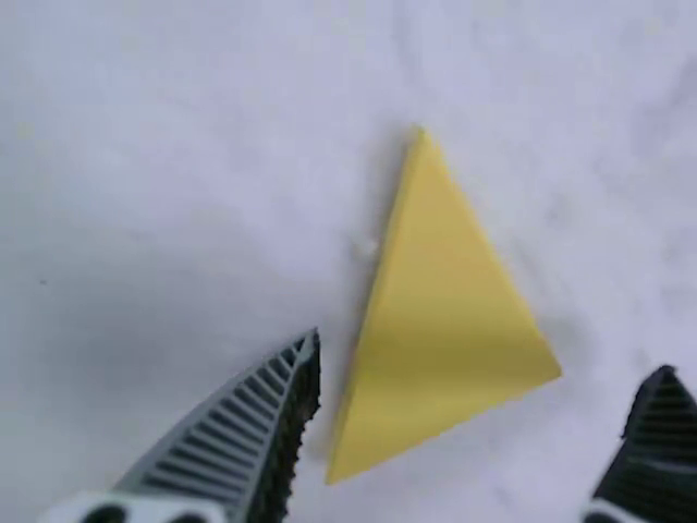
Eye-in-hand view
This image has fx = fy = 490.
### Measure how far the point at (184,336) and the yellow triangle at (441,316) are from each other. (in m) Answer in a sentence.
My estimate is 0.06m.

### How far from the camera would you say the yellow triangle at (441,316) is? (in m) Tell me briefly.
Estimated at 0.12m.

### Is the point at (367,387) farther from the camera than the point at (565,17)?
yes

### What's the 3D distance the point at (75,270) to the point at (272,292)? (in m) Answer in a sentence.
They're about 0.05m apart.

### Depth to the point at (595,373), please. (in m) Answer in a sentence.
I'd estimate 0.13m.

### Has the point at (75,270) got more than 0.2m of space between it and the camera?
no

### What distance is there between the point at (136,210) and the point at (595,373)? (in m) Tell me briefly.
Roughly 0.12m in a straight line.

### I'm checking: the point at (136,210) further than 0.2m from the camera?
no

